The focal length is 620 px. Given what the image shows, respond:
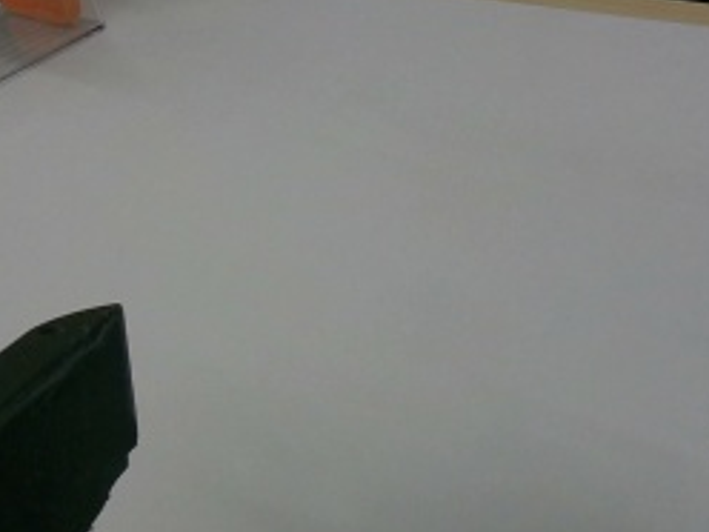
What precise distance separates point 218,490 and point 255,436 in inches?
0.73

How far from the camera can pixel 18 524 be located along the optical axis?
61 millimetres

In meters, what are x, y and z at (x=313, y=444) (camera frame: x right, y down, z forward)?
(-0.012, 0.051, 0.177)

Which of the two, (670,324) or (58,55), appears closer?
(670,324)

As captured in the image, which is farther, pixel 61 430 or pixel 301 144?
pixel 301 144

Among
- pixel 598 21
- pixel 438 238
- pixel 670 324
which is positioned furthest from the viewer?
pixel 598 21

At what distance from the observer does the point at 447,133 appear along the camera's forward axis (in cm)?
28.7

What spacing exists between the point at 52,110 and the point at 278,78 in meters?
0.12

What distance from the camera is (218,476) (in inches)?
6.78

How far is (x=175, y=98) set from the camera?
32.8 centimetres

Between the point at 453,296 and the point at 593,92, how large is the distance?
152mm

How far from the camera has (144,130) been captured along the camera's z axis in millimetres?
307

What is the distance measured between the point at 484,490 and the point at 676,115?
0.685ft

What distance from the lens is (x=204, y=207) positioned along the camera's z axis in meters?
0.26

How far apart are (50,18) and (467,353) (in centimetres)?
35.8

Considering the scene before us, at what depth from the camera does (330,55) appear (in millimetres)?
350

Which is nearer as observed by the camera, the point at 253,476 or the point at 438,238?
the point at 253,476

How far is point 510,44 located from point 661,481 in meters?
0.26

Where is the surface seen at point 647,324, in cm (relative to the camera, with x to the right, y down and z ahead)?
(9.5, 1.9, 19.8)

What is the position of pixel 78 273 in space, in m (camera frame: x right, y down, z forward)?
(-0.104, 0.003, 0.236)

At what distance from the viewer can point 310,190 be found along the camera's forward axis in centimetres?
26.3

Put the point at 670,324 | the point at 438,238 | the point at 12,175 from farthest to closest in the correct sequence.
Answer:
the point at 12,175
the point at 438,238
the point at 670,324

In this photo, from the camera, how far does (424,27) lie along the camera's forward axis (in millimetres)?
367
